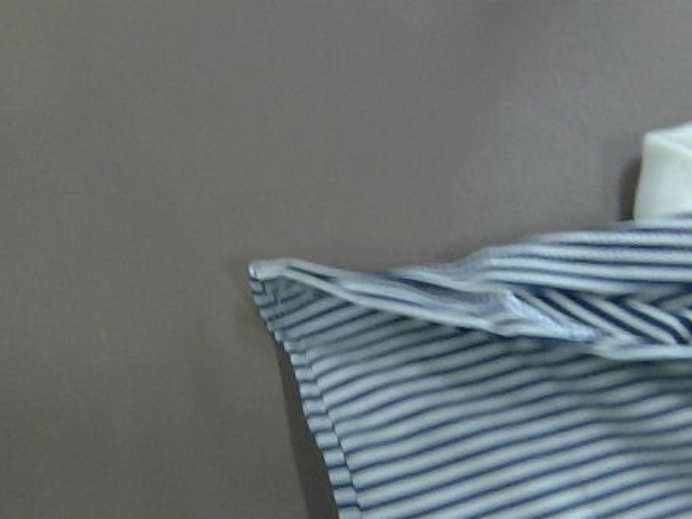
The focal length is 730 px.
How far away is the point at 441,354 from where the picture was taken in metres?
0.259

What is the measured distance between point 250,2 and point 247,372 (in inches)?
6.22

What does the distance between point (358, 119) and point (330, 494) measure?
145mm

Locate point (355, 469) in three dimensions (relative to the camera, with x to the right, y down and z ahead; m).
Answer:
(0.003, 0.071, 0.244)

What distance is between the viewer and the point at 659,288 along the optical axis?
0.866 ft

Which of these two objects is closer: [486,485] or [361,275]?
[486,485]

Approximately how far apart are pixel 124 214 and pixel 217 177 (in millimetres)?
38

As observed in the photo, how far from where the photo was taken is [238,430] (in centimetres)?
25.0

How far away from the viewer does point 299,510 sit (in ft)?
0.792

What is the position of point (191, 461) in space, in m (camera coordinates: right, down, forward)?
(-0.053, 0.069, 0.246)

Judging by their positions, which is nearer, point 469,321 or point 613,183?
point 469,321

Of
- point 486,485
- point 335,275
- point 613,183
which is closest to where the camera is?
point 486,485

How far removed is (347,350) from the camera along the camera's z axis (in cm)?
26.0

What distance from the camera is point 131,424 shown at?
0.819 feet

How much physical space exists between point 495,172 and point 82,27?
0.589 ft

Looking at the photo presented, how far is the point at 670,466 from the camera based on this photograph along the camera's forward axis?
0.247m

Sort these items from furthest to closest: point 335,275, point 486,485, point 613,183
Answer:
point 613,183 > point 335,275 > point 486,485

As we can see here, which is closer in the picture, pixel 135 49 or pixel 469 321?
pixel 469 321

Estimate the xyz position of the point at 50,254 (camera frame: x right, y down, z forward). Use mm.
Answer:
(-110, -2, 270)

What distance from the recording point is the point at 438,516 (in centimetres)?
23.8

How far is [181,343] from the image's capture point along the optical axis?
10.23 inches

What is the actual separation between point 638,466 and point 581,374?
3.6 centimetres
